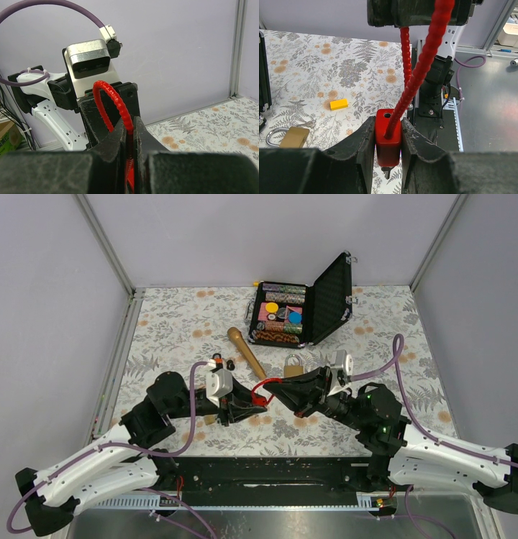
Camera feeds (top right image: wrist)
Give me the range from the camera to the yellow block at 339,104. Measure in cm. 52.0 centimetres, roughly.
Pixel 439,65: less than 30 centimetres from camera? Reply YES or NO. NO
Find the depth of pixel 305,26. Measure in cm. Somewhere near 79.9 centimetres.
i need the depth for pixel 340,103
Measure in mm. The depth is 522 millimetres.
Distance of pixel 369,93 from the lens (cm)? It's roughly 56.9 centimetres from the lens.
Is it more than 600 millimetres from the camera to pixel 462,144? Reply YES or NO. NO
